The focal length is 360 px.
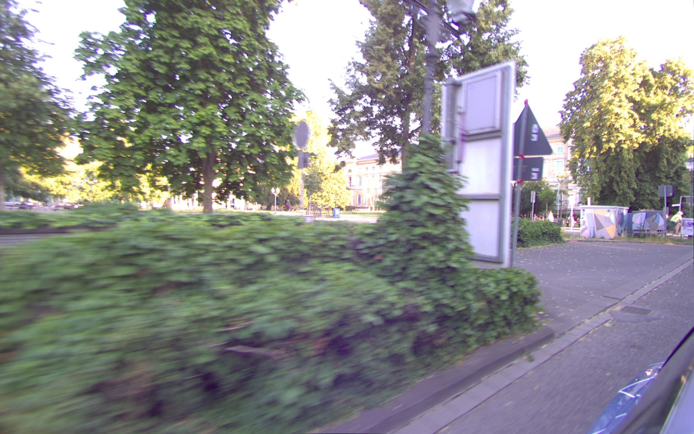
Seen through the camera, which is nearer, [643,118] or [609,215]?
[609,215]

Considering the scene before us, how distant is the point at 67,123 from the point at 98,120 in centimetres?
95

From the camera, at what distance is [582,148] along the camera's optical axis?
41.8 m

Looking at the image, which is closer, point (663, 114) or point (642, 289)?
point (642, 289)

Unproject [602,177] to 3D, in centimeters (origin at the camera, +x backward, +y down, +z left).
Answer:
(-4107, -386, -2976)

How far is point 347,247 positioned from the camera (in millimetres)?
3680

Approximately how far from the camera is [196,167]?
17605mm

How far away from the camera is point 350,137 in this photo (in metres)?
15.5

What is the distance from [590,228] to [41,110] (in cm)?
2516

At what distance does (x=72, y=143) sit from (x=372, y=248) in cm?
1506

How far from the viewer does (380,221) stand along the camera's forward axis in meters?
3.95

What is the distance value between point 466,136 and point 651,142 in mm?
45932

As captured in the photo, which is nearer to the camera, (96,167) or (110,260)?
(110,260)

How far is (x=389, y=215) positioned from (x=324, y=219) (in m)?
4.97

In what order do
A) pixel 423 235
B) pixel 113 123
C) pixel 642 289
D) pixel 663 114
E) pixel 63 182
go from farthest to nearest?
pixel 63 182, pixel 663 114, pixel 113 123, pixel 642 289, pixel 423 235

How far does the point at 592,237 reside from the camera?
18370mm

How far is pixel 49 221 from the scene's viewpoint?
5040 millimetres

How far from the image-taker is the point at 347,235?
370cm

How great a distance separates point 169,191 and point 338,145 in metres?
8.70

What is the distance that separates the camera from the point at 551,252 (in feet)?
40.3

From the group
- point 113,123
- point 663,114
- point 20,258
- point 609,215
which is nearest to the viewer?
point 20,258

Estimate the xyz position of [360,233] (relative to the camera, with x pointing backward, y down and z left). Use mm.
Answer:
(-3985, 220, -203)

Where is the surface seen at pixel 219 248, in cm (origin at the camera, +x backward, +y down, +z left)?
(-281, 27, 96)
